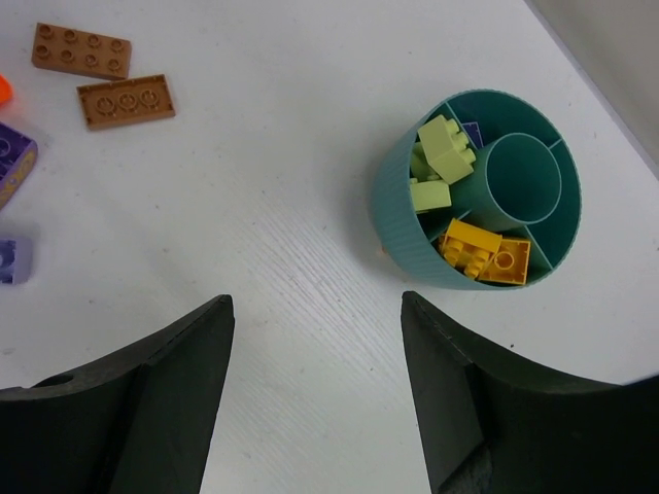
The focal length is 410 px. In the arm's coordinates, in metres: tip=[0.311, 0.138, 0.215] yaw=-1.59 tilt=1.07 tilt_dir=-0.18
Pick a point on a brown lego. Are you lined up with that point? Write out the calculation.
Brown lego: at (67, 50)
Spot straight below the gripper: (258, 312)
Error right in the picture ≈ -0.149 m
Error up in the picture ≈ 0.191 m
Picture right, in the arm's axes = (cos(yaw), sin(yaw)) = (cos(-1.59), sin(-1.59)) = (-0.019, -1.000)
Picture up, in the arm's axes = (-sin(yaw), cos(yaw)) = (1.000, -0.019)
Move = error right × picture right + error up × picture up = -0.149 × (-0.019, -1.000) + 0.191 × (1.000, -0.019) = (0.194, 0.145) m
New position = tip + move = (0.311, 0.138) + (0.194, 0.145) = (0.505, 0.283) m
Distance to move = √(0.194² + 0.145²) = 0.242 m
Lined up (within 0.02 m)? 0.242 ≥ 0.02, so no
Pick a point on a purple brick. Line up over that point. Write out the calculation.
Purple brick: at (14, 249)
Spot straight below the gripper: (258, 312)
Error right in the picture ≈ -0.165 m
Error up in the picture ≈ 0.041 m
Picture right, in the arm's axes = (cos(yaw), sin(yaw)) = (cos(-1.59), sin(-1.59)) = (-0.019, -1.000)
Picture up, in the arm's axes = (-sin(yaw), cos(yaw)) = (1.000, -0.019)
Move = error right × picture right + error up × picture up = -0.165 × (-0.019, -1.000) + 0.041 × (1.000, -0.019) = (0.044, 0.164) m
New position = tip + move = (0.311, 0.138) + (0.044, 0.164) = (0.355, 0.302) m
Distance to move = √(0.044² + 0.164²) = 0.170 m
Already lined up (within 0.02 m)? 0.170 ≥ 0.02, so no
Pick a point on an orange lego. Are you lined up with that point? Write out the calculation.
Orange lego: at (509, 267)
Spot straight below the gripper: (258, 312)
Error right in the picture ≈ 0.165 m
Error up in the picture ≈ 0.029 m
Picture right, in the arm's axes = (cos(yaw), sin(yaw)) = (cos(-1.59), sin(-1.59)) = (-0.019, -1.000)
Picture up, in the arm's axes = (-sin(yaw), cos(yaw)) = (1.000, -0.019)
Move = error right × picture right + error up × picture up = 0.165 × (-0.019, -1.000) + 0.029 × (1.000, -0.019) = (0.026, -0.166) m
New position = tip + move = (0.311, 0.138) + (0.026, -0.166) = (0.337, -0.028) m
Distance to move = √(0.026² + (-0.166)²) = 0.168 m
Lined up (within 0.02 m)? 0.168 ≥ 0.02, so no
